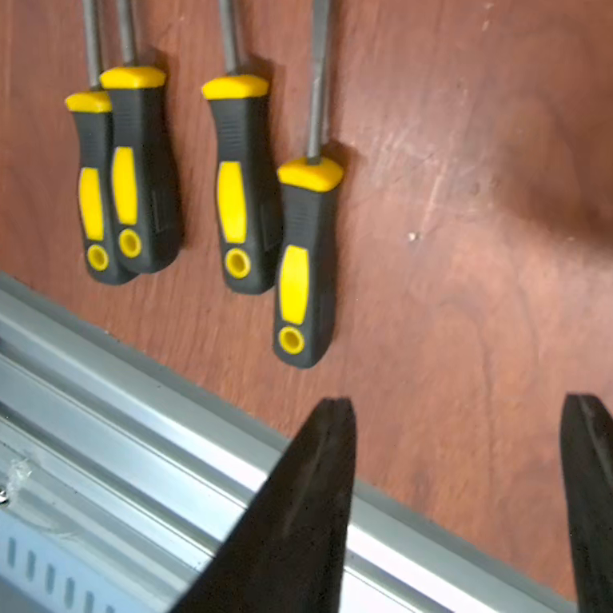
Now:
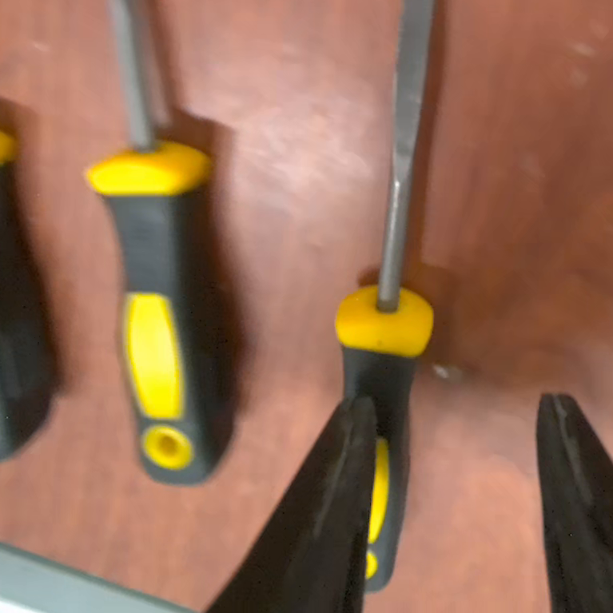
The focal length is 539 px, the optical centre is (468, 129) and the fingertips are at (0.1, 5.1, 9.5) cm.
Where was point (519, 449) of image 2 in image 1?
[466, 301]
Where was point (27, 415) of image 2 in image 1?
[164, 245]
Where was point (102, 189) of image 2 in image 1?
[208, 96]
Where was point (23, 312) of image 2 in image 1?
[166, 179]
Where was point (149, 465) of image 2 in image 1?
[229, 278]
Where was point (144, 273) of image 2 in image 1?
[229, 149]
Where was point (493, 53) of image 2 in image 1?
[433, 12]
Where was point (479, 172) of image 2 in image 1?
[428, 93]
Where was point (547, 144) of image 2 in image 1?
[470, 72]
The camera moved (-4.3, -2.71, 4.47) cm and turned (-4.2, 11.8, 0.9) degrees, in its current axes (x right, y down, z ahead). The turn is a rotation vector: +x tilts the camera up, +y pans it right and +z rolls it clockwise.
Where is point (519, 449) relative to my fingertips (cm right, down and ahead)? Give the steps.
Match in image 1: (466, 301)
Lens distortion: small
Without the rotation = (466, 301) rotated by (4.2, -11.8, -0.9) degrees = (357, 262)
Shift in y = 262 - 449 = -187 px
Pixels from centre = 262 - 129 = 133 px
Depth = (focal length * move down - pixels from centre * move ahead) / shift = (539 * (-2.71) - 133 * 4.47) / (-187) = (-1460.69 - 594.51) / (-187) = -2055.2 / (-187) = 11.0 cm
Right of the camera ~ 1.0 cm
Down from the camera ~ 6.1 cm
From the fingertips = (right, down, depth) - fingertips = (1.0, 6.1, 11.0) - (0.1, 5.1, 9.5) = (0.9, 1.0, 1.5) cm
Between the fingers? maybe
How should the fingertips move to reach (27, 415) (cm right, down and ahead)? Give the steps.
Match in image 1: (164, 245)
Lens distortion: small
Without the rotation = (164, 245) rotated by (4.2, -11.8, -0.9) degrees = (4, 225)
Shift in y = 225 - 415 = -190 px
Pixels from centre = 225 - 129 = 96 px
Depth = (focal length * move down - pixels from centre * move ahead) / shift = (539 * (-2.71) - 96 * 4.47) / (-190) = (-1460.69 - 429.12) / (-190) = -1889.81 / (-190) = 9.9 cm
Right of the camera ~ -8.2 cm
Down from the camera ~ 4.9 cm
From the fingertips = (right, down, depth) - fingertips = (-8.2, 4.9, 9.9) - (0.1, 5.1, 9.5) = (-8.3, -0.2, 0.4) cm
Between the fingers? no
